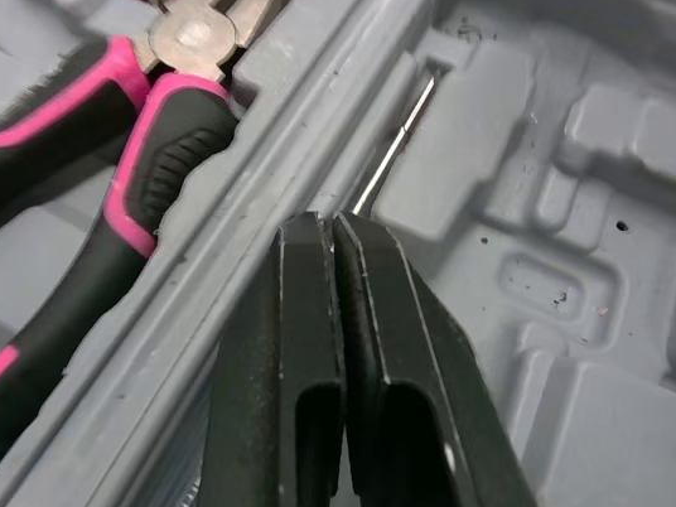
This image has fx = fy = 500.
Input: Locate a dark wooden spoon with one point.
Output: Not in this picture.
Input: Point to a thin metal rod.
Output: [397, 143]
Input: Given 5 cm, is pixel [47, 101] nearer the camera than that?
Output: Nope.
